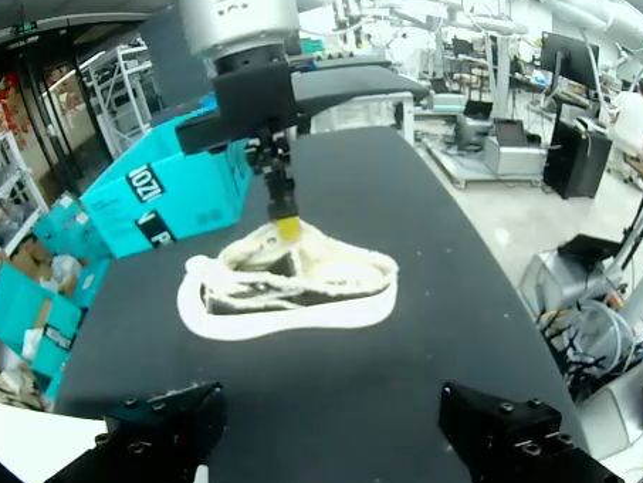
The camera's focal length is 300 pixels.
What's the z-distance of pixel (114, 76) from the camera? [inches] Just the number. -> 100.6
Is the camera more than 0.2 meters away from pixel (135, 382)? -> yes
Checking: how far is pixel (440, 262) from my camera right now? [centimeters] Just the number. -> 37.7
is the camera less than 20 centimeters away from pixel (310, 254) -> no
